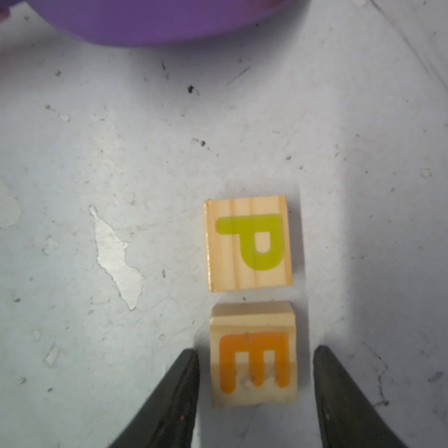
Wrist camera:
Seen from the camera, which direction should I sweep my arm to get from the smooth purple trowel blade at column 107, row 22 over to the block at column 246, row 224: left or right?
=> Right.
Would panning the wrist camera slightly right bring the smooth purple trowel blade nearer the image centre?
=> No.
